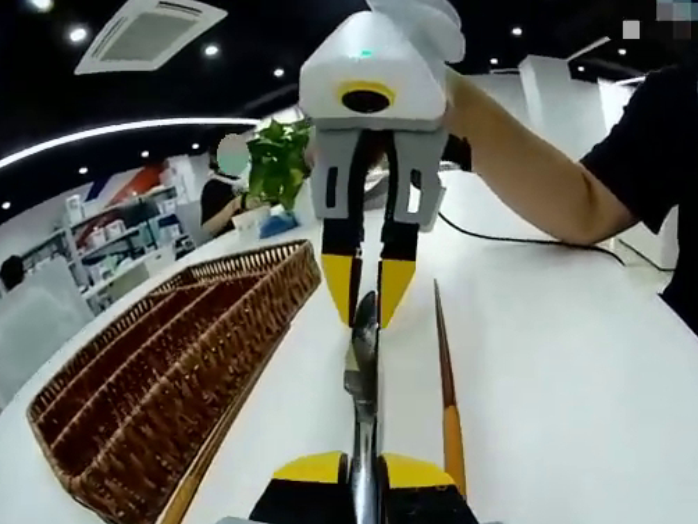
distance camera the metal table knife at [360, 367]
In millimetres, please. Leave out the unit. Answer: 153
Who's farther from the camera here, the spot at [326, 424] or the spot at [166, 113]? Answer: spot at [166, 113]
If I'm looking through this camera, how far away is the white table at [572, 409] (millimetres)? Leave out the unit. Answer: 103
